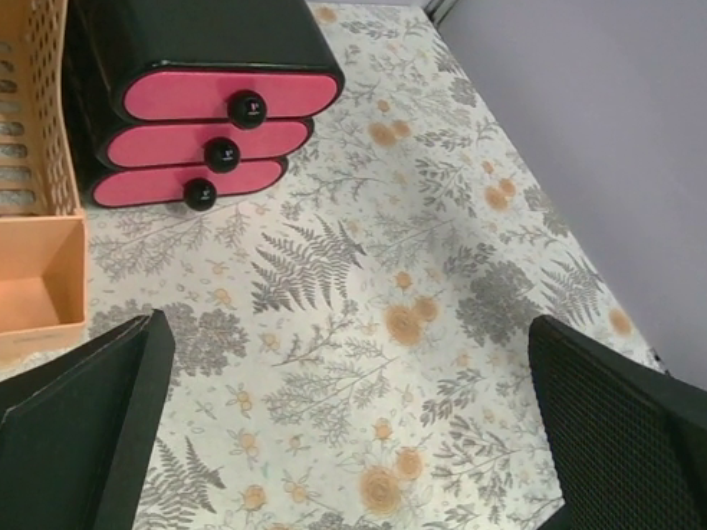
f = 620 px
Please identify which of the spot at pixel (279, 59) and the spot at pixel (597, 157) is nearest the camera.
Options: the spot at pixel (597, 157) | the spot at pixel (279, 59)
the spot at pixel (279, 59)
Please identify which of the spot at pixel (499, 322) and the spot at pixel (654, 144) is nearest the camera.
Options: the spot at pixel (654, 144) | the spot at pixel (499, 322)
the spot at pixel (499, 322)
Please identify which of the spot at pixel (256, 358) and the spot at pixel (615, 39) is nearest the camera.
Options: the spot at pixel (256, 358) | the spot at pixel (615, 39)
the spot at pixel (256, 358)
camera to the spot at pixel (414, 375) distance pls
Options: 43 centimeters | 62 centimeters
62 centimeters
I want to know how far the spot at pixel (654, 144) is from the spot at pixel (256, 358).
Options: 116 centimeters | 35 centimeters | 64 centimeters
64 centimeters
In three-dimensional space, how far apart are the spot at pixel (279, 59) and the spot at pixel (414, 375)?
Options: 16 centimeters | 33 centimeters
33 centimeters
